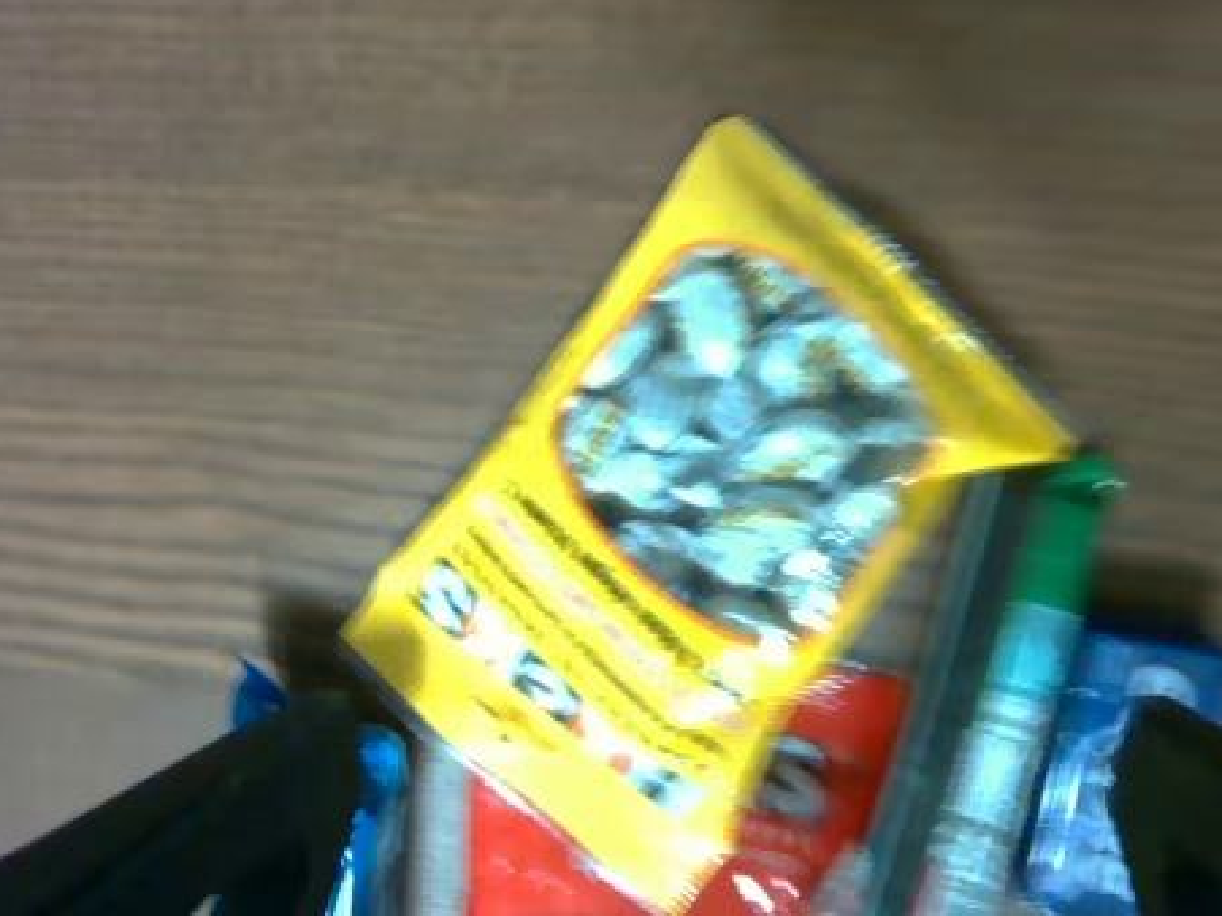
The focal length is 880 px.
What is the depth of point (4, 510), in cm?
25.1
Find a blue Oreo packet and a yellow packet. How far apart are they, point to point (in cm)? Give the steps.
Blue Oreo packet: pixel (1131, 670), depth ≈ 21.1 cm
Yellow packet: pixel (629, 586), depth ≈ 21.1 cm
Offset in the image plane ≈ 12.2 cm
Depth offset = 21.1 − 21.1 = 0.0 cm
Distance = √(offset in the image plane² + depth offset²) = √(12.2² + 0.0²) = 12.2 cm
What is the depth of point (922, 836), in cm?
21.5
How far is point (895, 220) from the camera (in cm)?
21.9
